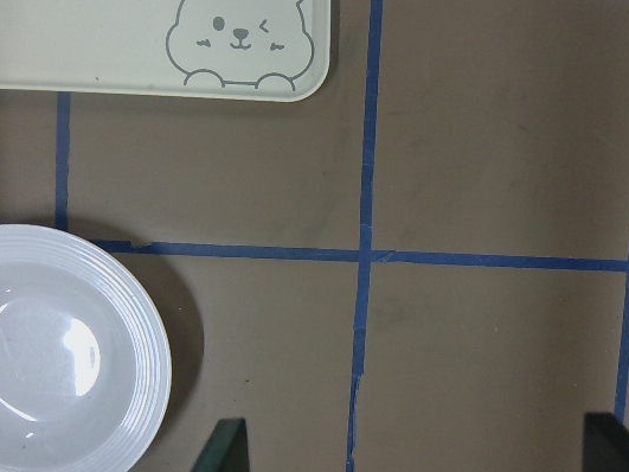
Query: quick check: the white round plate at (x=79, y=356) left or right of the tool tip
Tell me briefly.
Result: Left, judging by the image.
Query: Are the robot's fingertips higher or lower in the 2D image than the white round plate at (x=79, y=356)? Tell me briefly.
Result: The robot's fingertips are lower in the 2D image.
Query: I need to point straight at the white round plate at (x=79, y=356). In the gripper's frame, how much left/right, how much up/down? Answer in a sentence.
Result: It's 0.248 m to the left and 0.076 m down in the gripper's frame.
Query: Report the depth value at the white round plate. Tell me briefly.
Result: Maybe 0.444 m.
